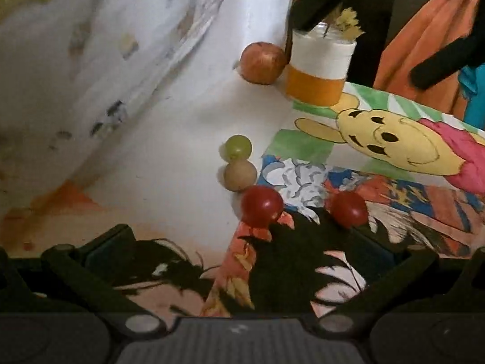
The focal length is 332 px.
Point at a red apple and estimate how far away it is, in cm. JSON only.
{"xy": [262, 63], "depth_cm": 44.3}
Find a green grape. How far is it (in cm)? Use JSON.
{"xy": [238, 147], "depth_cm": 29.4}
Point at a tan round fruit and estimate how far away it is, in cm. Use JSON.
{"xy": [240, 176], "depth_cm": 25.9}
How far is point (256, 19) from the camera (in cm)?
49.6
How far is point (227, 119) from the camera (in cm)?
36.7
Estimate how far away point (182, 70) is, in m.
0.356
